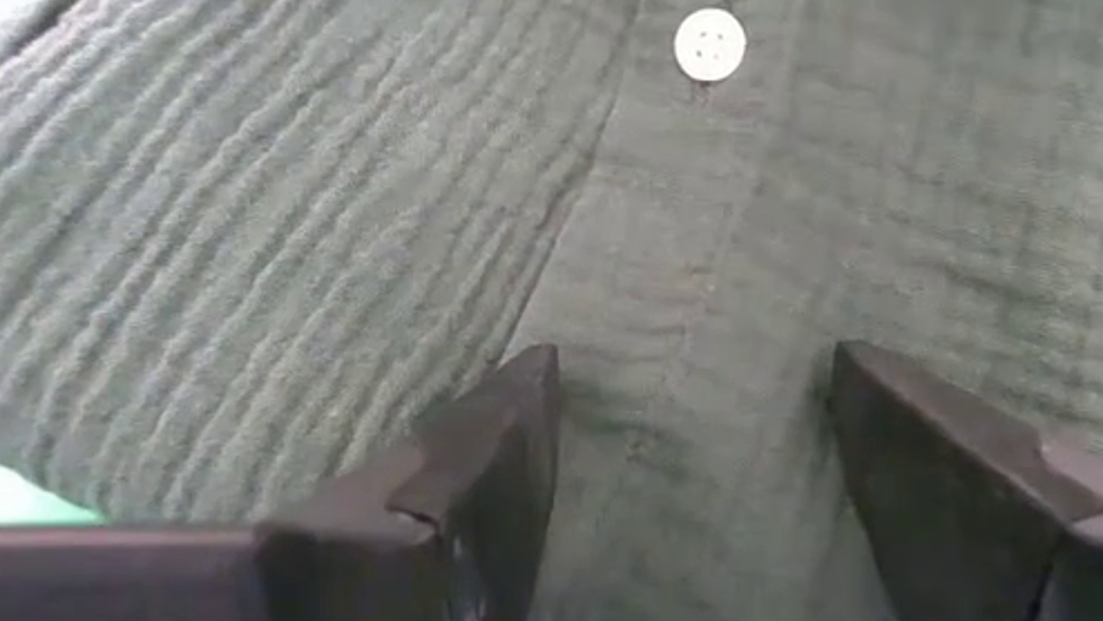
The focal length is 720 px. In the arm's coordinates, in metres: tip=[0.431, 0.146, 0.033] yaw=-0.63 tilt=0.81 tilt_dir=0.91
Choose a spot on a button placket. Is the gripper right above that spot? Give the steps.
Button placket: at (693, 380)
Spot straight below the gripper: (696, 393)
Offset right in the image ≈ -0.001 m
Offset up in the image ≈ 0.000 m
Image right, in the arm's axes = (cos(yaw), sin(yaw)) = (cos(-0.63), sin(-0.63)) = (0.808, -0.589)
Image up, in the arm's axes = (-sin(yaw), cos(yaw)) = (0.589, 0.808)
Move = offset right × image right + offset up × image up = -0.001 × (0.808, -0.589) + 0.000 × (0.589, 0.808) = (-0.001, 0.001) m
New position = tip + move = (0.431, 0.146) + (-0.001, 0.001) = (0.430, 0.147) m
Length of the move = √((-0.001)² + 0.001²) = 0.001 m
Lined up (within 0.02 m)? 0.001 < 0.02, so yes
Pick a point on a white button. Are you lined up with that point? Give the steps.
White button: at (708, 41)
Spot straight below the gripper: (696, 393)
Offset right in the image ≈ 0.002 m
Offset up in the image ≈ 0.053 m
Image right, in the arm's axes = (cos(yaw), sin(yaw)) = (cos(-0.63), sin(-0.63)) = (0.808, -0.589)
Image up, in the arm's axes = (-sin(yaw), cos(yaw)) = (0.589, 0.808)
Move = offset right × image right + offset up × image up = 0.002 × (0.808, -0.589) + 0.053 × (0.589, 0.808) = (0.033, 0.042) m
New position = tip + move = (0.431, 0.146) + (0.033, 0.042) = (0.464, 0.188) m
Length of the move = √(0.033² + 0.042²) = 0.053 m
Lined up (within 0.02 m)? 0.053 ≥ 0.02, so no
